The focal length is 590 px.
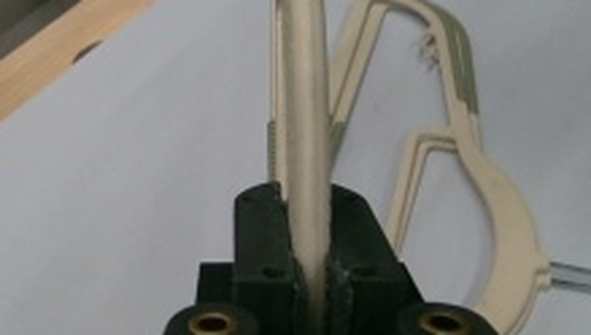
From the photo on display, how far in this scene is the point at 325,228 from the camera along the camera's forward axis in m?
0.091

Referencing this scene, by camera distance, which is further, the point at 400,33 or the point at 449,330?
the point at 400,33

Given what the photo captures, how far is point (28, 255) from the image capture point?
320 millimetres

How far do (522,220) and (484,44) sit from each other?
5.50 inches

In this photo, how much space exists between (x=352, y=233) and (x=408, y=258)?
0.691 ft

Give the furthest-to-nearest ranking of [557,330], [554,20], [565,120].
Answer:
[554,20] → [565,120] → [557,330]

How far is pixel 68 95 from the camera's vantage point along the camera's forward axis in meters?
0.409

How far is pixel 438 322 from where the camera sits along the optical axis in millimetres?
74

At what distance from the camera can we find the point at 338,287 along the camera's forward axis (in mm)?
83

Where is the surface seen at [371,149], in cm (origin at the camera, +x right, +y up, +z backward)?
(4.3, 1.0, -34.7)

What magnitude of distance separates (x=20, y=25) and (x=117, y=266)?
152.0cm

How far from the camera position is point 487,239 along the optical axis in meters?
0.300

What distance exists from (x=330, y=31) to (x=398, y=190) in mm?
152

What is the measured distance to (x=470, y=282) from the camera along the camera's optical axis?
11.21 inches

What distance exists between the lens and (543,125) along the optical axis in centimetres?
34.5

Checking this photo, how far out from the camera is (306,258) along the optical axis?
0.089 m

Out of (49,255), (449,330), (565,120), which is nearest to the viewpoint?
(449,330)

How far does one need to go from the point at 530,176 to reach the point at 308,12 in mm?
267

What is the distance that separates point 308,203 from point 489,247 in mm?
229

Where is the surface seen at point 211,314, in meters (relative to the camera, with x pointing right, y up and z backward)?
(-0.011, -0.019, -0.073)

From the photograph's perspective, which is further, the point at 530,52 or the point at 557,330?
the point at 530,52

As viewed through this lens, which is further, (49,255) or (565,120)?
(565,120)

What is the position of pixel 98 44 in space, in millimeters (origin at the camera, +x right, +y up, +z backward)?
(-165, 103, -481)
